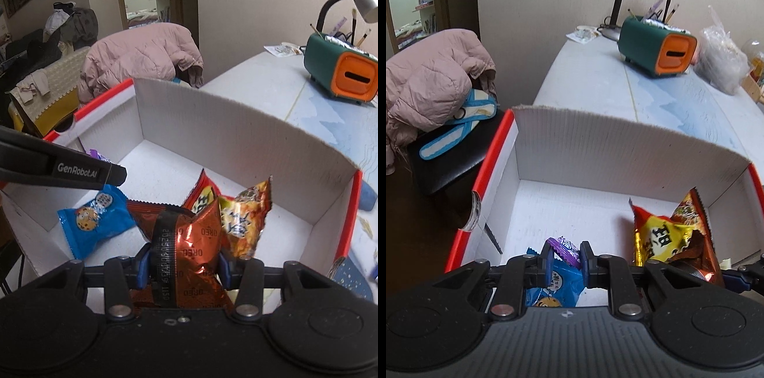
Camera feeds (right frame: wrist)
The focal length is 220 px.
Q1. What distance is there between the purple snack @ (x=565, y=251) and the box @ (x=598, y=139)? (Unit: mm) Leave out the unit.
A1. 120

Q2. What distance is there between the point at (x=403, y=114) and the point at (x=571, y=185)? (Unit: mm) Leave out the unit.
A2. 670

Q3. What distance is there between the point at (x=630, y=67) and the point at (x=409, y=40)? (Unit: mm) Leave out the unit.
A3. 3192

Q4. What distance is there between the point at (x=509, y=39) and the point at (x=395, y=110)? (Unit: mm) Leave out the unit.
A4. 654

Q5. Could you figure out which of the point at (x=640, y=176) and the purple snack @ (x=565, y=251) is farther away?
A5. point at (x=640, y=176)

